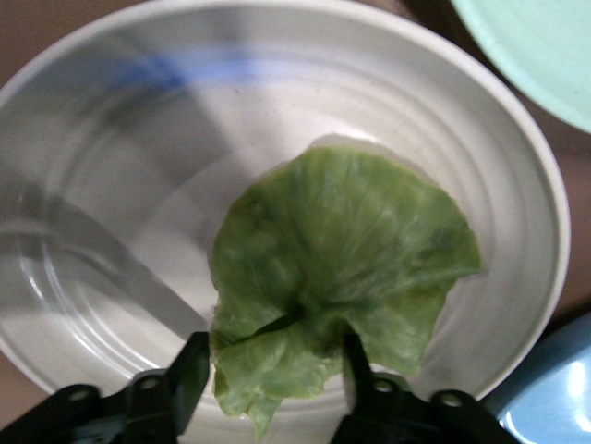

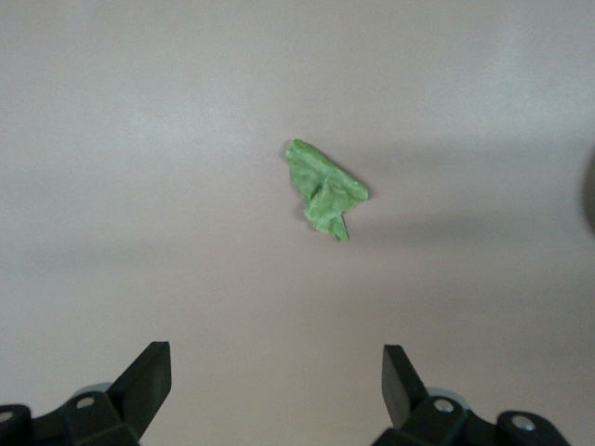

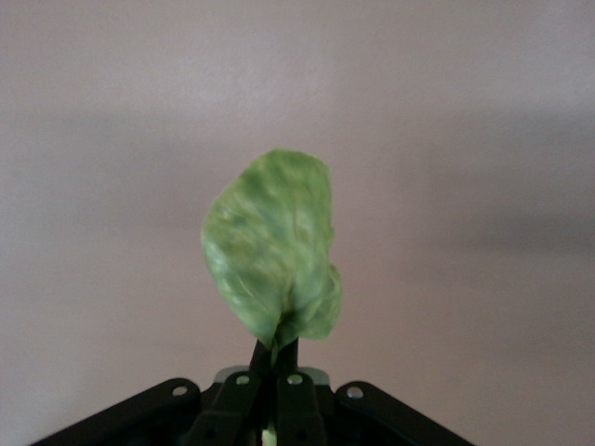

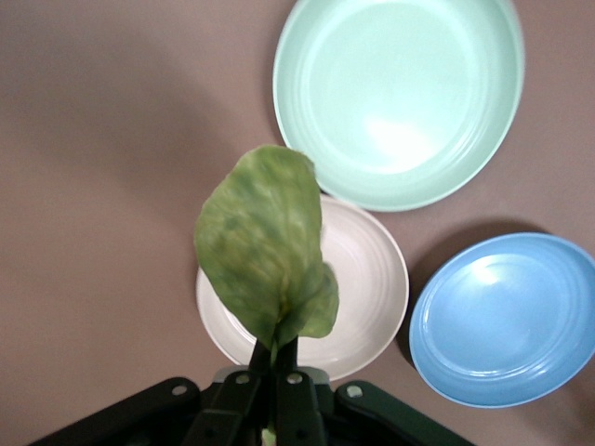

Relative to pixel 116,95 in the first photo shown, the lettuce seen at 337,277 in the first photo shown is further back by 3.0 cm.
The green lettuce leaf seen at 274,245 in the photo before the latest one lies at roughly 12.5 cm from the camera.
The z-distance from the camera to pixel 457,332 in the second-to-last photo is 42.7 cm.
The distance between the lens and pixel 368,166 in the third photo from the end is 46.2 cm.
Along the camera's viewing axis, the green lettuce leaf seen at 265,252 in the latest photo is 12.9 cm out.
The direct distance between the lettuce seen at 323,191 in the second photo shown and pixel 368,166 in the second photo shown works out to 6.7 cm.
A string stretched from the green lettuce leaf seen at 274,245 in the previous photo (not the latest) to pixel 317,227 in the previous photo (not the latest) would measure 1.6 cm.
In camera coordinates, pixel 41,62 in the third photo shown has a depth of 41.9 cm.
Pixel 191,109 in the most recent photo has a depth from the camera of 30.7 cm.
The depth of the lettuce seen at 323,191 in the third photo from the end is 45.9 cm.
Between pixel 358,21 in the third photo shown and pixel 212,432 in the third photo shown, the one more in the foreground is pixel 212,432 in the third photo shown.
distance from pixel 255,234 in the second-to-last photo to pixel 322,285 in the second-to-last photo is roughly 3.1 cm
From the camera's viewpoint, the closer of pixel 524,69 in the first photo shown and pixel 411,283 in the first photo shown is pixel 524,69 in the first photo shown.
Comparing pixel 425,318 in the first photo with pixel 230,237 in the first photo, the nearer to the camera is pixel 230,237 in the first photo.
